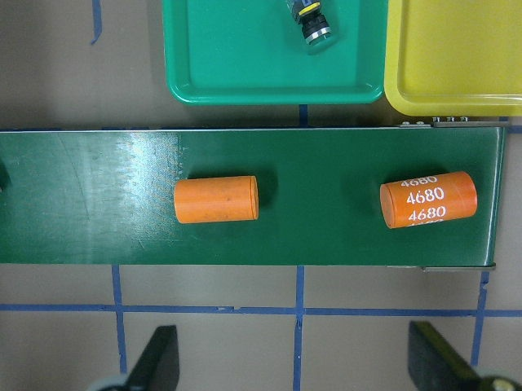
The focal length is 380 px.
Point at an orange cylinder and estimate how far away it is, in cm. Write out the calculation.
Location: (444, 197)
Opposite edges: (382, 206), (475, 192)
Size in the image = sqrt((475 - 382)^2 + (206 - 192)^2) = 94 px
Actual size ≈ 9.0 cm
Depth = focal length * actual size / size in the image = 380 * 9.0 / 94 = 36.4 cm
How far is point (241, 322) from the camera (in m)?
0.514
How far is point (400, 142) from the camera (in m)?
0.394
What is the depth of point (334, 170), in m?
0.402
